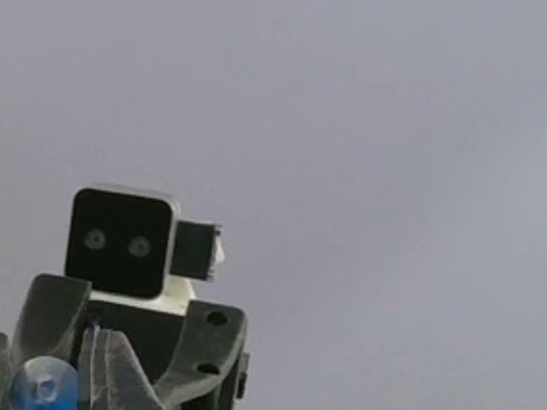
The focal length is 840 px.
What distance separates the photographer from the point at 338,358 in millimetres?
780

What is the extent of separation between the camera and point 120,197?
0.330m

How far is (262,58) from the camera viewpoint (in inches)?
32.85

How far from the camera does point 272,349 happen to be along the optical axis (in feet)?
2.566

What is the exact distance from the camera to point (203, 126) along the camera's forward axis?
2.700ft

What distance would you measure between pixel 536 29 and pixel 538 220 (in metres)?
0.176

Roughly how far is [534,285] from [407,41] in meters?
0.251

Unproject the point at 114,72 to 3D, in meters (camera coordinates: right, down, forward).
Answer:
(-0.161, -0.134, 0.836)

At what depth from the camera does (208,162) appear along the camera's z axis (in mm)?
816

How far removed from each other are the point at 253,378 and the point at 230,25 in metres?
0.344

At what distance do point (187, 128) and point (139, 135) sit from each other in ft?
0.158

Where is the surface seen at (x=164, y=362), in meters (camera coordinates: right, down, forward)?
(-0.037, 0.053, 0.278)

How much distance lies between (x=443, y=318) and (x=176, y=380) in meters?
0.563

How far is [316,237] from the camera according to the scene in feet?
2.627

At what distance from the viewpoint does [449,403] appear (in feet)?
2.535

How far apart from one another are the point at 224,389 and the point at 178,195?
0.540 metres

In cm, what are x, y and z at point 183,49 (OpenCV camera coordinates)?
(-9.2, -15.5, 83.8)

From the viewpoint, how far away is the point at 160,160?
0.817 meters
